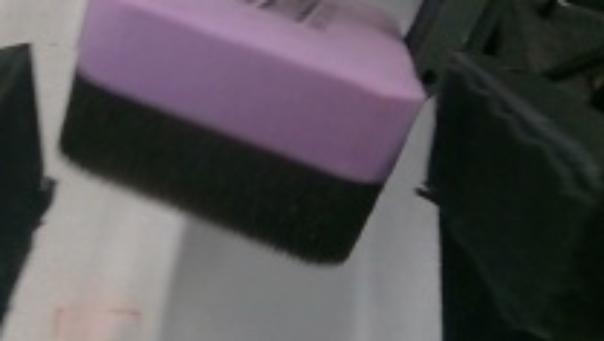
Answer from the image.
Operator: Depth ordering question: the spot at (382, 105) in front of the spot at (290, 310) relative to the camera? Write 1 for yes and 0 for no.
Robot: 1
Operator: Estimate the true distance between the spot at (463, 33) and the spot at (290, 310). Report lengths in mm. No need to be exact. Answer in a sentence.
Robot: The spot at (463, 33) and the spot at (290, 310) sit about 99 mm from each other.
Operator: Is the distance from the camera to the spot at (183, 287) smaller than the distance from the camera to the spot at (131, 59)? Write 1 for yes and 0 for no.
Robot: 0
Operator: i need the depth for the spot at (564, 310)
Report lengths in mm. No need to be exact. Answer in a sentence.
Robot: The estimated depth of the spot at (564, 310) from the camera is 79 mm.
